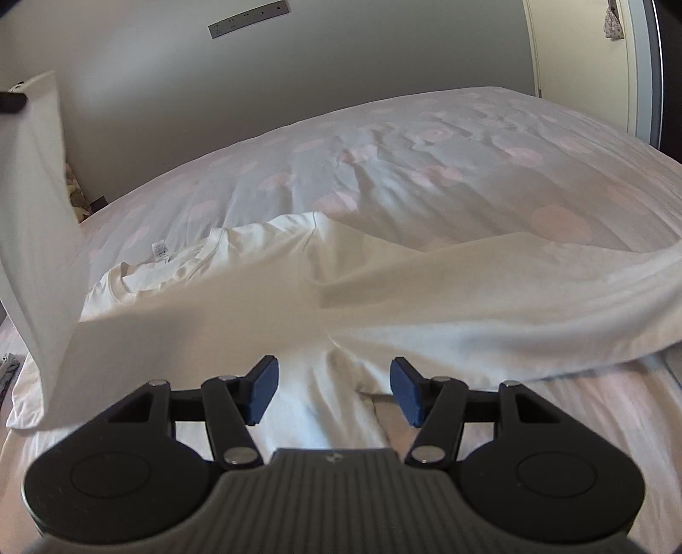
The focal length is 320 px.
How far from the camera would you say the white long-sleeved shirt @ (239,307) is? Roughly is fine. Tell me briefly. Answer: In this image, the depth of the white long-sleeved shirt @ (239,307) is roughly 0.27 m.
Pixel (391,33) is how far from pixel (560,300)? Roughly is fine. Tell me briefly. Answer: The distance of pixel (560,300) from pixel (391,33) is about 1.71 m.
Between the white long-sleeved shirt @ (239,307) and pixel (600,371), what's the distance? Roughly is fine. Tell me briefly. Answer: From the white long-sleeved shirt @ (239,307) to pixel (600,371) it is 0.29 m.
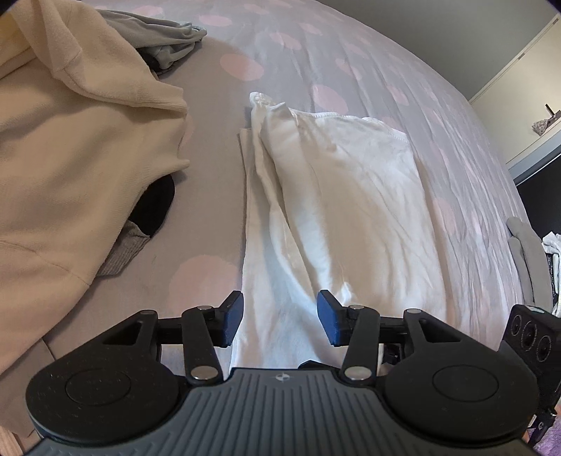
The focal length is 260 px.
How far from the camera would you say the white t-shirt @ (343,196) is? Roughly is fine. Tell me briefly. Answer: In this image, the depth of the white t-shirt @ (343,196) is roughly 0.29 m.
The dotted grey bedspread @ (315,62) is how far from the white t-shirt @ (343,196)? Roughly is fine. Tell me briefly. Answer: The distance of the white t-shirt @ (343,196) from the dotted grey bedspread @ (315,62) is about 0.32 m.
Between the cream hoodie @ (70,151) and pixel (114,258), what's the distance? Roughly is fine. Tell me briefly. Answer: From the cream hoodie @ (70,151) to pixel (114,258) it is 0.09 m.
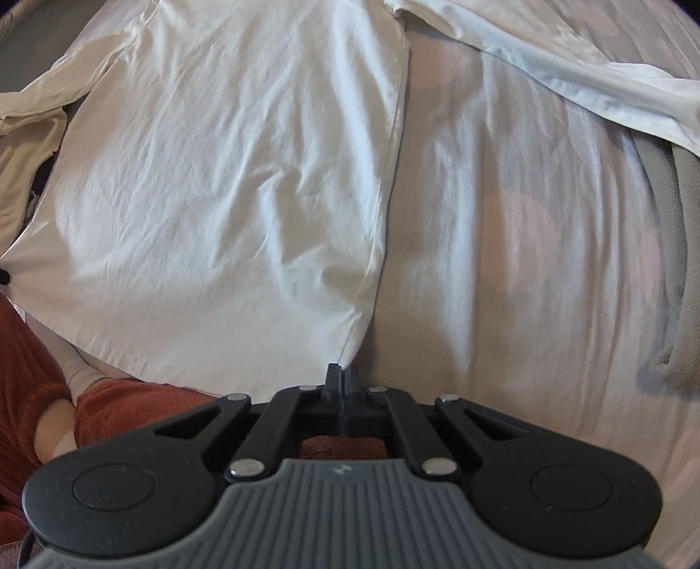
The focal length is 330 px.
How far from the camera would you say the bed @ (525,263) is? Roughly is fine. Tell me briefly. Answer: In this image, the depth of the bed @ (525,263) is roughly 0.19 m.
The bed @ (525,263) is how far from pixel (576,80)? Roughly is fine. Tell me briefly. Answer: The distance of pixel (576,80) from the bed @ (525,263) is about 0.18 m.
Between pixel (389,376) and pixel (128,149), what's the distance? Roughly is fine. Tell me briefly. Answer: From pixel (389,376) to pixel (128,149) it is 0.32 m.
